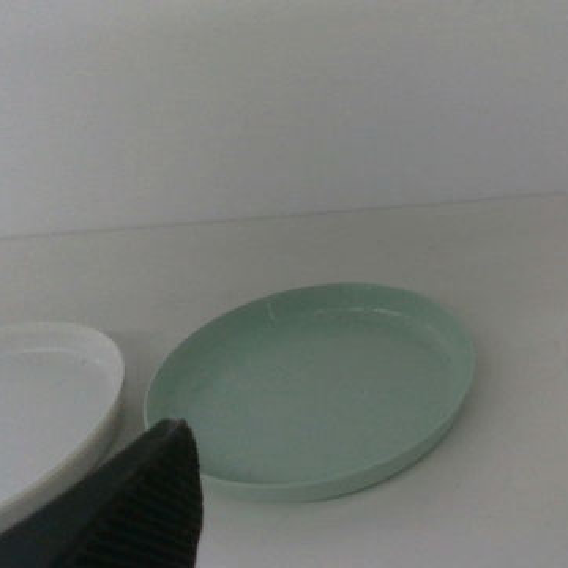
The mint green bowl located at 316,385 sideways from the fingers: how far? Left 1.6 in
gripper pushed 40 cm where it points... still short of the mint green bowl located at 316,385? No
